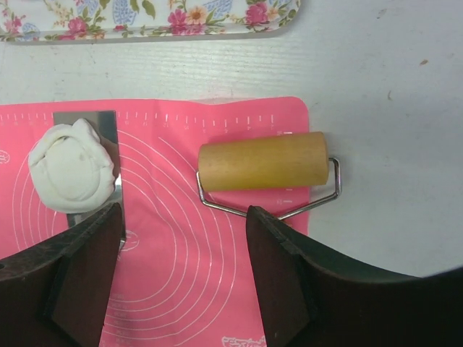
How far in front of the tool tip does the dough sit along the approach axis, ignoring sideways offset, in inches? Number only. Answer: 5.1
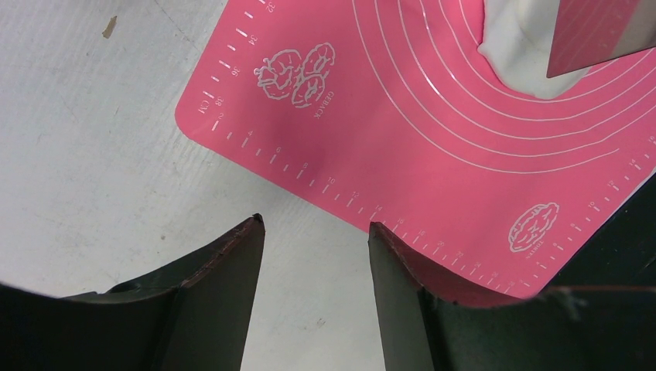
How far in front of the tool tip does the dough at (520,19) sit along the approach axis, ignoring sideways offset, in inches? Number only. Answer: 4.5
